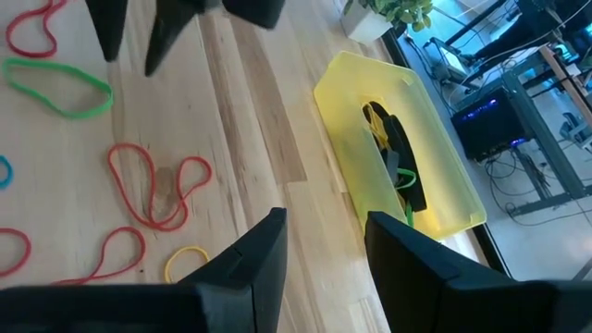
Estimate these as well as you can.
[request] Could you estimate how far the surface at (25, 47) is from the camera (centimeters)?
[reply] Maybe 23 centimeters.
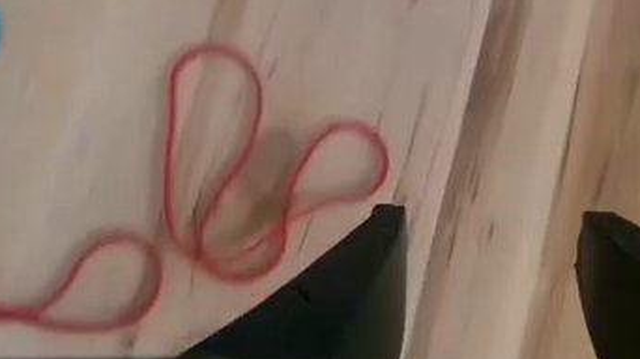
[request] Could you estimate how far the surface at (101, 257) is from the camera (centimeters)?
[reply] Maybe 21 centimeters.
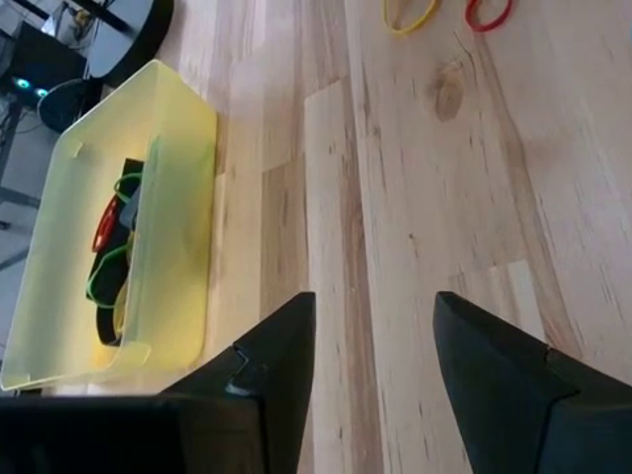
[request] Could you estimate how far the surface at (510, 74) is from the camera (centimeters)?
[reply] Maybe 23 centimeters.
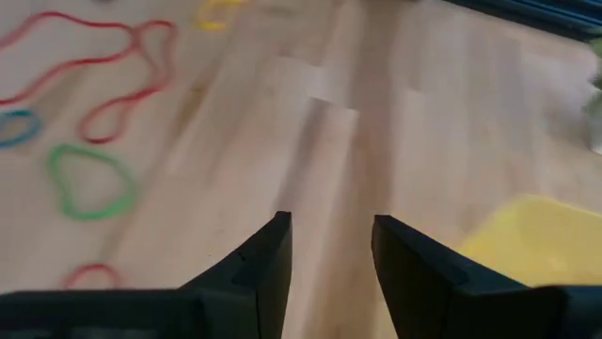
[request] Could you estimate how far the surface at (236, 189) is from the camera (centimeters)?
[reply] Maybe 23 centimeters.
